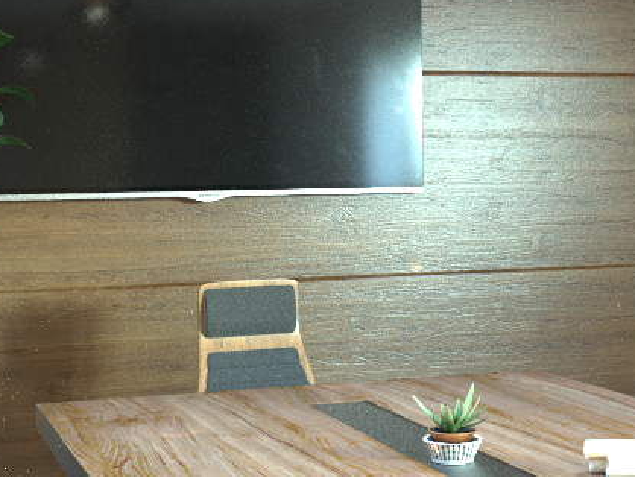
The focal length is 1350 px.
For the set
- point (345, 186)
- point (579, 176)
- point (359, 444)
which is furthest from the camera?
point (579, 176)

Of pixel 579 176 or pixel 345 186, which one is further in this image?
pixel 579 176

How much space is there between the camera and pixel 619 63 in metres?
6.54

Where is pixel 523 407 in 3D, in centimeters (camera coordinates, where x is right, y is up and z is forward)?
(63, -52, 409)

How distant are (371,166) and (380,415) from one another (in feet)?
7.34

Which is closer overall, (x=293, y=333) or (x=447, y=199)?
(x=293, y=333)

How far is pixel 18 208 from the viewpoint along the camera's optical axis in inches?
223

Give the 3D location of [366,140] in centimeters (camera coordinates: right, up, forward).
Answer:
(22, 44, 607)

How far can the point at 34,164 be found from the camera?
561cm

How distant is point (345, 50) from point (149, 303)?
4.66 ft

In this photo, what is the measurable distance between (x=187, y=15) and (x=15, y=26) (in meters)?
0.72

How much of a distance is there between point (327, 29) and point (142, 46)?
839 millimetres

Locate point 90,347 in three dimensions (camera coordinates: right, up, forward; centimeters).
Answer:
(-97, -47, 579)

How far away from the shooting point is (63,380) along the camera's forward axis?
5763 mm

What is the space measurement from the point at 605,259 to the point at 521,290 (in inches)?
18.7

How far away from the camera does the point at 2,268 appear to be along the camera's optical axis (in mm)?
5663

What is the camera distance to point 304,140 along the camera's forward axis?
5980mm

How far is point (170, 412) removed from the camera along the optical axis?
412cm

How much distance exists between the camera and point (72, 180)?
18.6 ft

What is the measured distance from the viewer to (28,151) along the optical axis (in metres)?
5.60

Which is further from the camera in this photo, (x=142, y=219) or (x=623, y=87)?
(x=623, y=87)

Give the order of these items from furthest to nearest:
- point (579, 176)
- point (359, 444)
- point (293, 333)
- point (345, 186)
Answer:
point (579, 176), point (345, 186), point (293, 333), point (359, 444)

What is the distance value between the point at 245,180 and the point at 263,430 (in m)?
2.26
